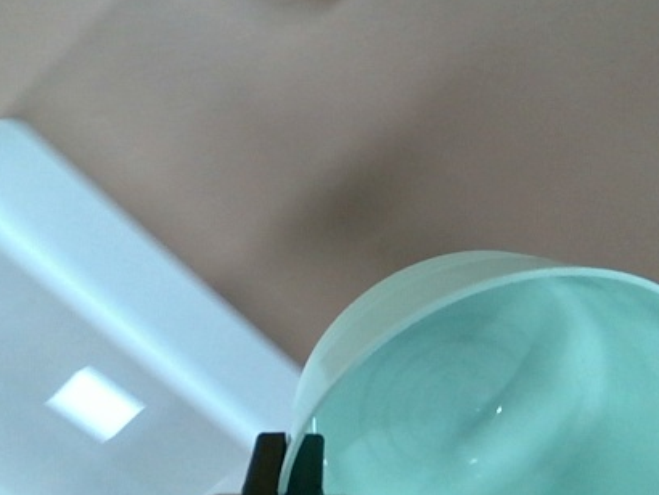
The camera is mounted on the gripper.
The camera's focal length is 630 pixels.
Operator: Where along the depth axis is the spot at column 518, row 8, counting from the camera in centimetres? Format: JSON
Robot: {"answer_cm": 31.3}
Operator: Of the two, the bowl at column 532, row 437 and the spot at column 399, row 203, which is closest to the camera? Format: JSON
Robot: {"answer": "bowl at column 532, row 437"}
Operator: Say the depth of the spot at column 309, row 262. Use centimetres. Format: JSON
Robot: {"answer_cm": 36.9}
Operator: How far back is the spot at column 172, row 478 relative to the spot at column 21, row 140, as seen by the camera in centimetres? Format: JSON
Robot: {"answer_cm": 10.8}
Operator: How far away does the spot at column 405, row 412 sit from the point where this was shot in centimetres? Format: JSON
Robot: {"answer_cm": 20.4}
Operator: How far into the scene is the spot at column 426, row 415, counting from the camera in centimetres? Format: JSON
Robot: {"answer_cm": 20.6}
